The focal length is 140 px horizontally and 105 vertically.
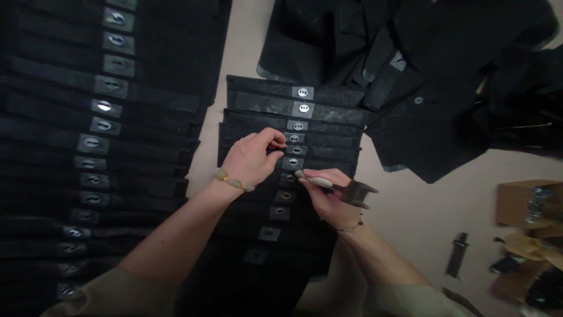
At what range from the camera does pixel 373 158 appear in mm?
293

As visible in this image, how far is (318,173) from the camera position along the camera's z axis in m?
0.202

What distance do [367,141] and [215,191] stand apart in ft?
0.998

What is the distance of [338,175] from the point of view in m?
0.200

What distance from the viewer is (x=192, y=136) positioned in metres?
0.234

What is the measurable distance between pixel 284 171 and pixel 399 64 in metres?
0.354

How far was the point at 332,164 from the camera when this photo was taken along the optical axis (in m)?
0.278

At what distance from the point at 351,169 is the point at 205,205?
0.902 ft

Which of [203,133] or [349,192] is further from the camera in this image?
[203,133]

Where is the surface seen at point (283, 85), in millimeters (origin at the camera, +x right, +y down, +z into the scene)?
(14, -173, 249)

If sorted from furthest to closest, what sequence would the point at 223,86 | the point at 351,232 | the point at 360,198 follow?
1. the point at 223,86
2. the point at 351,232
3. the point at 360,198

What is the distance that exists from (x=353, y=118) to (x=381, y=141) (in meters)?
0.088

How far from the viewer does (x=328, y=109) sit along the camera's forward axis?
26.5cm

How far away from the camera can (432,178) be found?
31.7cm

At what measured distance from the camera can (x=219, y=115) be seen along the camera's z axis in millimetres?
240

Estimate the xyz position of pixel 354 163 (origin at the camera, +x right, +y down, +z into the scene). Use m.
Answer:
(0.163, 0.012, 0.287)

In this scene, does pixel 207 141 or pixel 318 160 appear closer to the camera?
pixel 207 141

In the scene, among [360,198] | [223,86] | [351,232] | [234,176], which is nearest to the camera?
[360,198]

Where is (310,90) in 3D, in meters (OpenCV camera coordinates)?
(0.064, -0.164, 0.253)

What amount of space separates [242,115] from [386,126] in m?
0.287

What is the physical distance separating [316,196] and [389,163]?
213 millimetres

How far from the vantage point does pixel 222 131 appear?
0.783 ft
